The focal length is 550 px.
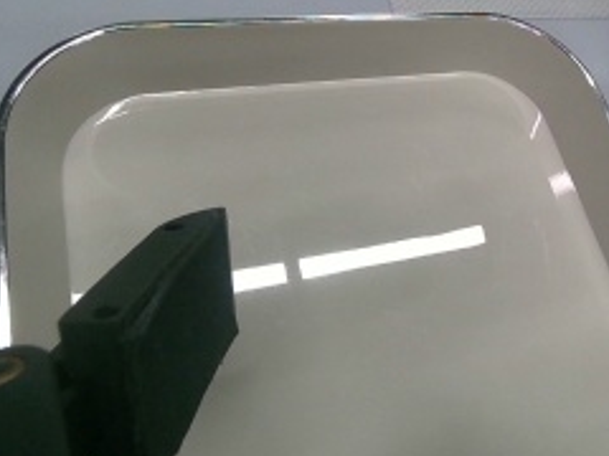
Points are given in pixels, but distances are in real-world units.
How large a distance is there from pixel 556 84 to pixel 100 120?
0.128m

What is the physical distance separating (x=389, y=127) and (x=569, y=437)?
0.095 meters

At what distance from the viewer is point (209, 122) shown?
0.147 m

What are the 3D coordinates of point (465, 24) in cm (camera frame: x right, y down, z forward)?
(4.6, -5.9, 15.1)

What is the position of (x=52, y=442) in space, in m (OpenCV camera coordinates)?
(-0.023, 0.019, 0.054)

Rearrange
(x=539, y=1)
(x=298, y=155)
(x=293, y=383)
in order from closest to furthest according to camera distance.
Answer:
(x=293, y=383) → (x=298, y=155) → (x=539, y=1)

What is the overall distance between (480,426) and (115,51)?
12.4 cm

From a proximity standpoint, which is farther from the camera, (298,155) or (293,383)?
(298,155)

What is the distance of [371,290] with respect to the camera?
14.0cm

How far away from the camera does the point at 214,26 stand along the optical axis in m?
0.134

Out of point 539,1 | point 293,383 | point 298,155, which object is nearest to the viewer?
point 293,383

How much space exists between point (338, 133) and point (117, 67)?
0.058 meters

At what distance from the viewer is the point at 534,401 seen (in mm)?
134

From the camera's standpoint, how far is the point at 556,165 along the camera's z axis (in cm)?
15.9

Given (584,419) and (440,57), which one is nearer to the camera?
(584,419)

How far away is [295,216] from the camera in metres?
0.143

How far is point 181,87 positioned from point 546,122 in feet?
0.354

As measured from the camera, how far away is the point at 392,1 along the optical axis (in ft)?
0.591

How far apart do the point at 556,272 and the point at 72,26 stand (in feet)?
0.494

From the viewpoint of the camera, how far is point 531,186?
156 mm

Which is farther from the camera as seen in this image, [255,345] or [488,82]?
[488,82]

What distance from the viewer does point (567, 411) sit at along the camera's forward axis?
13.4 centimetres

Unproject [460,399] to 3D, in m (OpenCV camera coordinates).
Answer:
(0.038, 0.042, 0.133)
